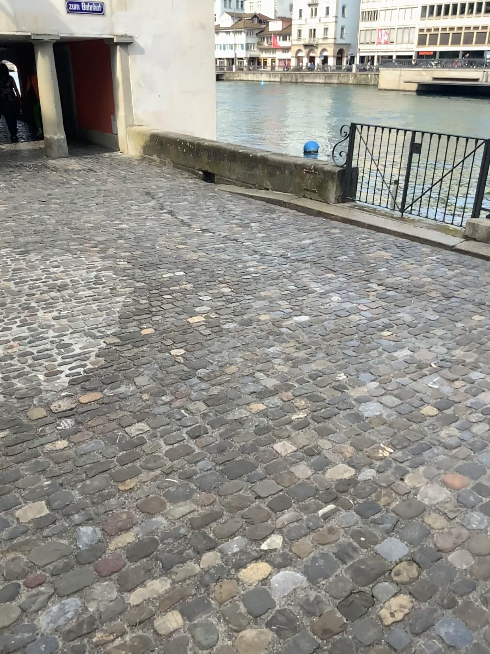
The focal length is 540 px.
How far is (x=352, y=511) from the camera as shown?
6.88 feet

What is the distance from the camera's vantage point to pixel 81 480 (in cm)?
223

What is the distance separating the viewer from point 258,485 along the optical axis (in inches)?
87.8

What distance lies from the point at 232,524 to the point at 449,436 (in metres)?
1.16

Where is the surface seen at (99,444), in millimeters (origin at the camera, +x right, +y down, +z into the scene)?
(-655, 565, 2455)

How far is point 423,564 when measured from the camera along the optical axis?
185 centimetres

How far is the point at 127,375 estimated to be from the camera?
303cm

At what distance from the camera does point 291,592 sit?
1.74 m

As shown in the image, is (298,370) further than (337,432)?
Yes

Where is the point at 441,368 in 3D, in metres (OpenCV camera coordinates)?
(1.17, 0.28, 3.19)

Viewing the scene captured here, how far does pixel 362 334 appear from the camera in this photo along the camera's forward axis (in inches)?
143

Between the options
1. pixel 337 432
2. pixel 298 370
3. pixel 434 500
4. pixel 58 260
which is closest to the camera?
pixel 434 500

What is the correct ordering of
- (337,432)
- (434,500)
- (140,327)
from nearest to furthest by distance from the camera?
(434,500) < (337,432) < (140,327)

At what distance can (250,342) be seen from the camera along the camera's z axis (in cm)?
348

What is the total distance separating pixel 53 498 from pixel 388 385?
5.91 ft

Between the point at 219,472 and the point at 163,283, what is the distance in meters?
2.41

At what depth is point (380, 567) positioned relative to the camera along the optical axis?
184cm

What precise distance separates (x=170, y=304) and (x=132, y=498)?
2.07 m

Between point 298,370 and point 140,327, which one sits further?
point 140,327

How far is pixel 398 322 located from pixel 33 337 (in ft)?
8.11

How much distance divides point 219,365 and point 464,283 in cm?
263

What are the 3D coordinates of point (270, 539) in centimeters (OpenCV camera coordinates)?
(10, 79, 196)
